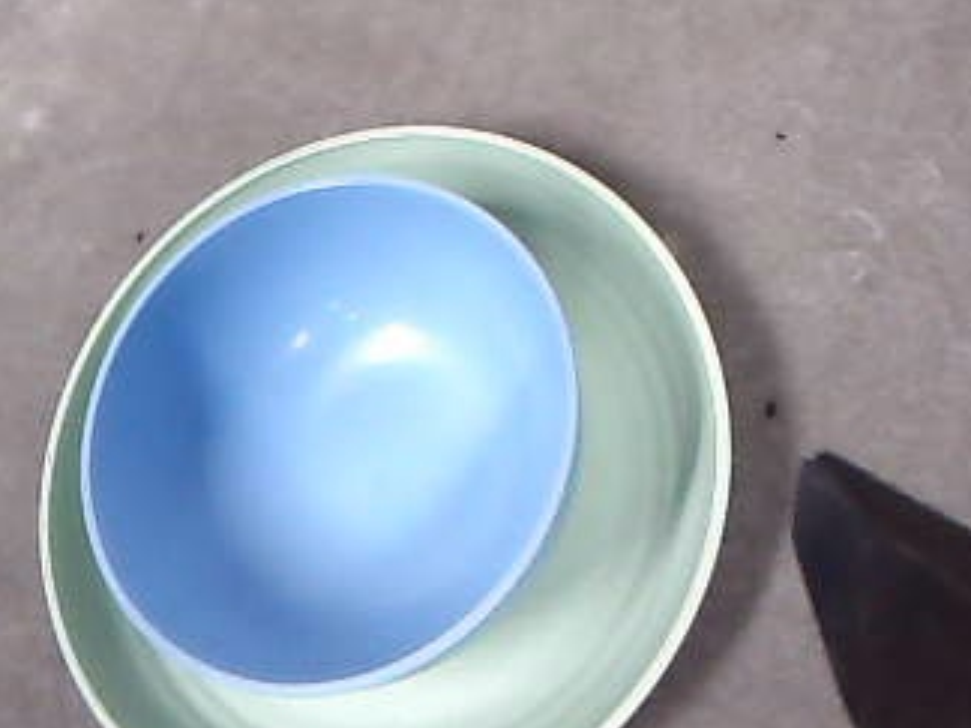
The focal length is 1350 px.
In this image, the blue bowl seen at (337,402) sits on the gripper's right.
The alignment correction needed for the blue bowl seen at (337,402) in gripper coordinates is 12mm to the right and 137mm down.
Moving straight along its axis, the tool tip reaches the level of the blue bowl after 247mm.
